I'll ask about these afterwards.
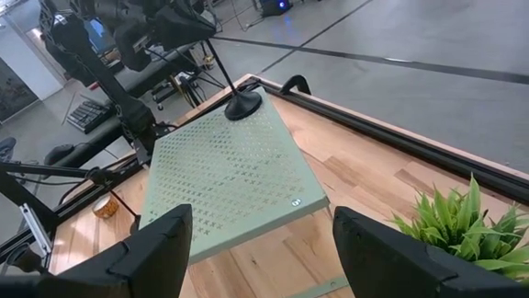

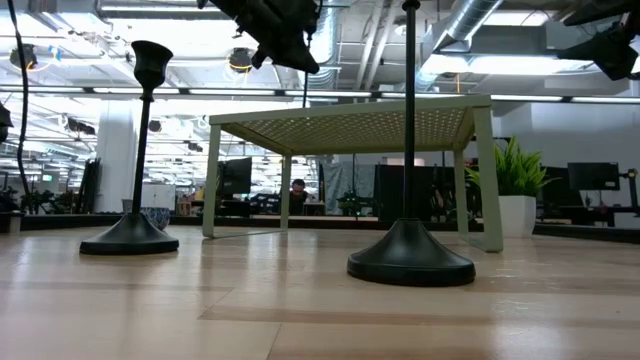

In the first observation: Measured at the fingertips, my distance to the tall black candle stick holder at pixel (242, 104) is 40.6 centimeters.
